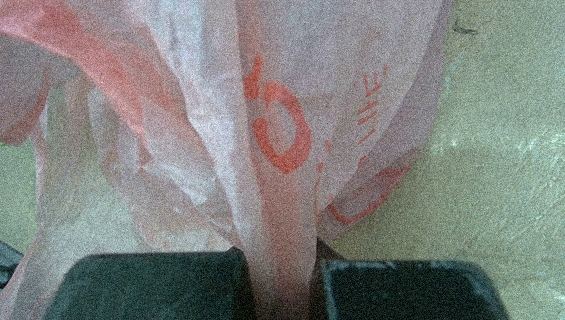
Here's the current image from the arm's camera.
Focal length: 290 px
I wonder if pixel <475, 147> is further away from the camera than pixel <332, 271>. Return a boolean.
true

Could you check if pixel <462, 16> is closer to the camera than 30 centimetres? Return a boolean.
true

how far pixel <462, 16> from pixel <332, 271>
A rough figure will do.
17 centimetres

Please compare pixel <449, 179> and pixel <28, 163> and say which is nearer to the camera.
pixel <449, 179>

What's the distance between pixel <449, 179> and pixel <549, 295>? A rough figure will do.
7 centimetres

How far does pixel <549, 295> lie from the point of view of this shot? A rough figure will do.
13 centimetres

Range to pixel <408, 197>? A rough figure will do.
16 centimetres

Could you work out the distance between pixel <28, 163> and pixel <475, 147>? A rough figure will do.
55 centimetres

